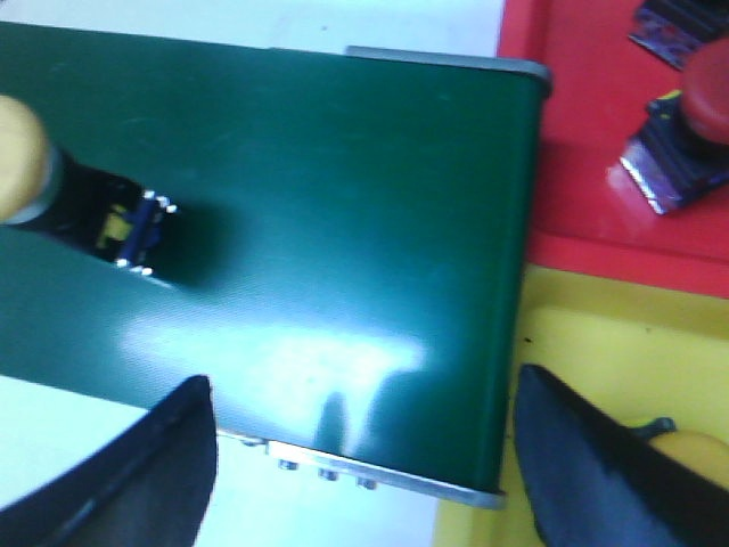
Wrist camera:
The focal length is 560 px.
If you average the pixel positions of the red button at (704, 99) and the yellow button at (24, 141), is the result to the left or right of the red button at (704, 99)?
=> left
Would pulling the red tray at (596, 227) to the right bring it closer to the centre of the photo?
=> no
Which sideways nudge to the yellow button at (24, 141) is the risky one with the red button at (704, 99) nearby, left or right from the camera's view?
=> right
